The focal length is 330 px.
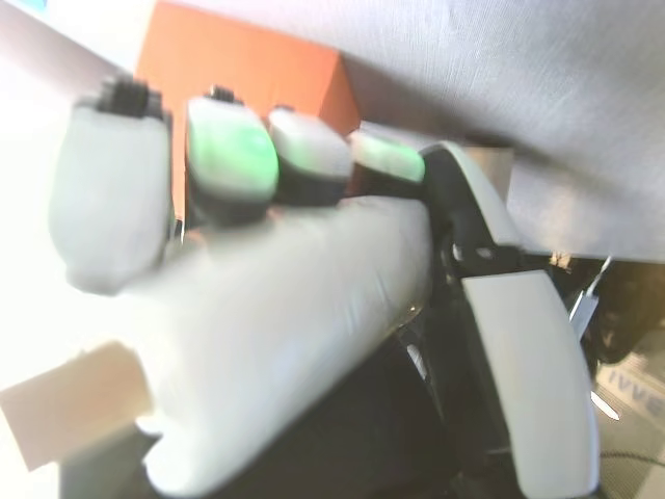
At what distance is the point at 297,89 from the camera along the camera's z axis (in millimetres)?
144

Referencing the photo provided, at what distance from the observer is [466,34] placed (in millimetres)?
97

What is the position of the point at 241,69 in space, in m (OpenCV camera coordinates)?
(-0.042, -0.091, 0.148)

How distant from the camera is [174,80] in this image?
0.517ft

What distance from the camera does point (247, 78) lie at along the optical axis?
148 millimetres

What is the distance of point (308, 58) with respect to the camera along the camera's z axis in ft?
0.455

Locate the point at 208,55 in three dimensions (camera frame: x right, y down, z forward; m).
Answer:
(-0.059, -0.099, 0.150)

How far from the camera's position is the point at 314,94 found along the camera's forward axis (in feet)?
0.466

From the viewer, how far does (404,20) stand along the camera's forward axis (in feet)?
0.332

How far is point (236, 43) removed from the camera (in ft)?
0.476

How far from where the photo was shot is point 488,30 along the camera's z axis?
0.092m
